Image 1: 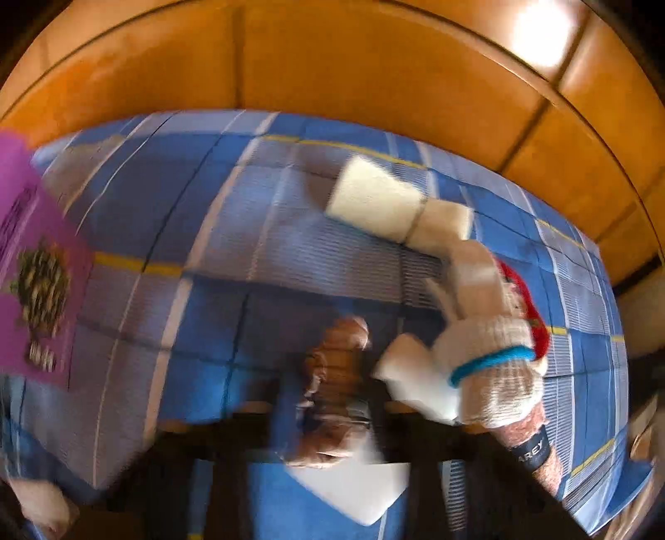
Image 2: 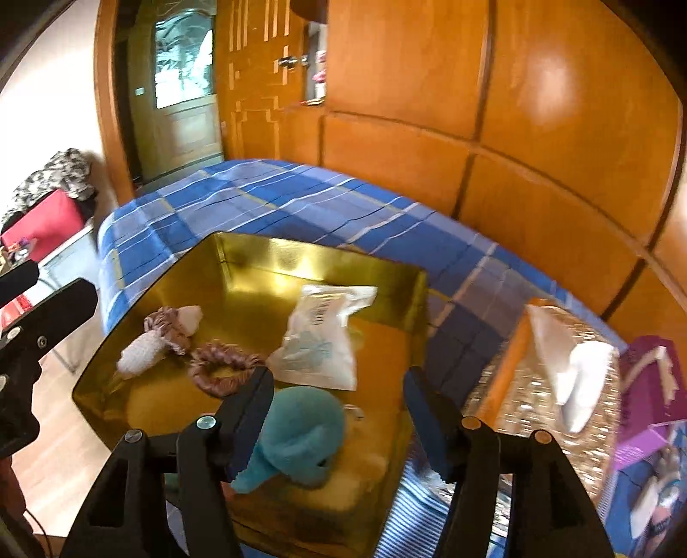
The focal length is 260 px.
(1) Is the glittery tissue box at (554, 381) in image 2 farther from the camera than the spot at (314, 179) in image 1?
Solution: No
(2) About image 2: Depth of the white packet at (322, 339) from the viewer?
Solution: 8in
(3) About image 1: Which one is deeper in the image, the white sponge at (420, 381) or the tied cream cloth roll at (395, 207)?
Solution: The tied cream cloth roll
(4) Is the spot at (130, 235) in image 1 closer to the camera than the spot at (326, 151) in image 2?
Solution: Yes
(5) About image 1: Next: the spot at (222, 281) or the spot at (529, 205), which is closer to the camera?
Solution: The spot at (222, 281)
